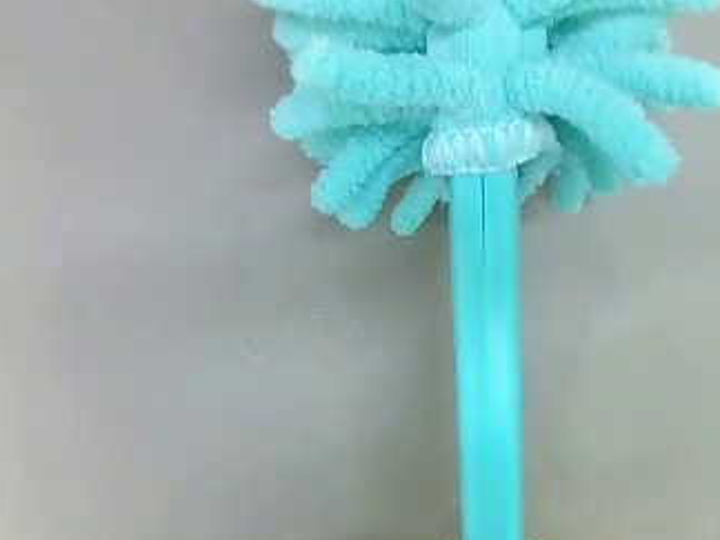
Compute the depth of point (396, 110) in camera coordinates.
around 12.6 cm

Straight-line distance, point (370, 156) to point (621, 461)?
around 9.3 cm

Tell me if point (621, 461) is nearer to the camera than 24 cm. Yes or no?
yes

